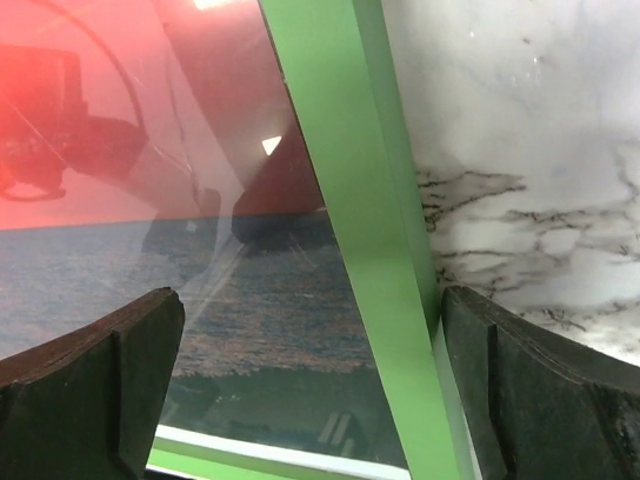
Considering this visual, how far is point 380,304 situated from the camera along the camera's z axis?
0.457 feet

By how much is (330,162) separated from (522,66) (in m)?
0.051

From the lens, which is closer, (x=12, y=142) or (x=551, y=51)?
(x=551, y=51)

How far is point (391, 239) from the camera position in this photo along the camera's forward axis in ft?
0.409

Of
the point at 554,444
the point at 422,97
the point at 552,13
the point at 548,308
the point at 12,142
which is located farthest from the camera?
the point at 12,142

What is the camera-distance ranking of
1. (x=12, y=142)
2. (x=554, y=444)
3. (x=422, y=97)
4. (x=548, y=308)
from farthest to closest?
(x=12, y=142) → (x=548, y=308) → (x=422, y=97) → (x=554, y=444)

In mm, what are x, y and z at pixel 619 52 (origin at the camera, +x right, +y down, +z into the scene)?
(65, -41, 97)

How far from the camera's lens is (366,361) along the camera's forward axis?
0.579 ft

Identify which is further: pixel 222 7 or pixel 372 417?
pixel 372 417

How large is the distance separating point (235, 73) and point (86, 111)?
0.203 feet

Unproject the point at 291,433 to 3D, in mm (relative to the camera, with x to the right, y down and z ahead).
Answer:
(-14, 94, 223)

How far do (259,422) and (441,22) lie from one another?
0.195 m

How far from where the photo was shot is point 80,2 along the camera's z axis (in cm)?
13.6

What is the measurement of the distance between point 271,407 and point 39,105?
0.157 metres

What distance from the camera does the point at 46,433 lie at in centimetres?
7.9

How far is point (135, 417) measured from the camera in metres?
0.114

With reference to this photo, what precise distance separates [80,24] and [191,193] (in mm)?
61

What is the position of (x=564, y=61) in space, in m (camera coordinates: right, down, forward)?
(0.055, -0.040, 0.102)

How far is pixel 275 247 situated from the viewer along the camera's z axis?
163 millimetres

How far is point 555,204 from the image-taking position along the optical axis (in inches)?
4.80

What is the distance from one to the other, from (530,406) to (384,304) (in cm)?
5.8

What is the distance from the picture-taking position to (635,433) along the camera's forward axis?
56 millimetres

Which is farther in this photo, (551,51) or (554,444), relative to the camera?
(551,51)
